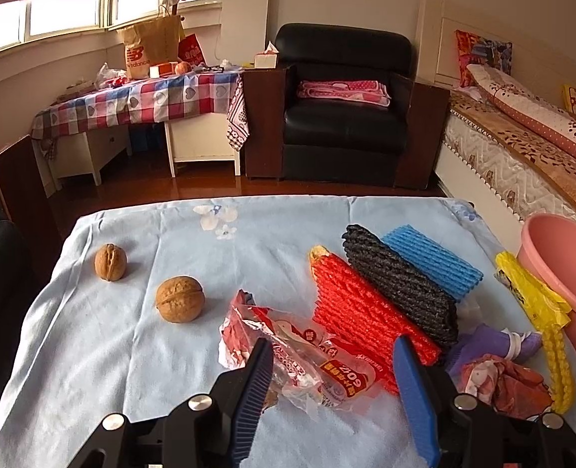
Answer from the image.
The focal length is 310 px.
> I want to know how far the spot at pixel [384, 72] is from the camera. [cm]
About 153 centimetres.
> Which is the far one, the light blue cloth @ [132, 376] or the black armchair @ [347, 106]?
The black armchair.
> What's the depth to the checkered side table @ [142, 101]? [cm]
About 124 centimetres.
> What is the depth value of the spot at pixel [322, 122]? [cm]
About 128 centimetres.
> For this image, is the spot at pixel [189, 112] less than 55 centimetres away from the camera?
No.
